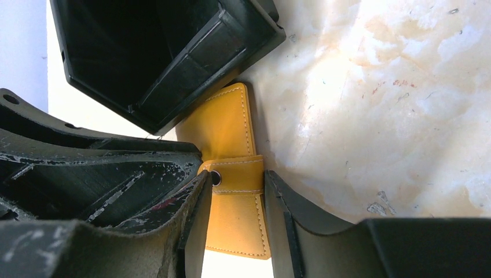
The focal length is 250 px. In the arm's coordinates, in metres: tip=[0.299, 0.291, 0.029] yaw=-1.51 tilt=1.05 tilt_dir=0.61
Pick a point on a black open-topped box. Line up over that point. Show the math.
Black open-topped box: at (154, 52)
Where the gripper would land: (239, 175)
Error right in the picture ≈ -0.086 m
Error up in the picture ≈ 0.089 m
Picture right, in the arm's axes = (cos(yaw), sin(yaw)) = (cos(-1.51), sin(-1.51)) = (0.061, -0.998)
Picture up, in the arm's axes = (-sin(yaw), cos(yaw)) = (0.998, 0.061)
Move = error right × picture right + error up × picture up = -0.086 × (0.061, -0.998) + 0.089 × (0.998, 0.061) = (0.084, 0.091) m
New position = tip + move = (0.299, 0.291) + (0.084, 0.091) = (0.383, 0.382) m
Distance to move = √(0.084² + 0.091²) = 0.124 m
Already lined up (within 0.02 m)? 0.124 ≥ 0.02, so no
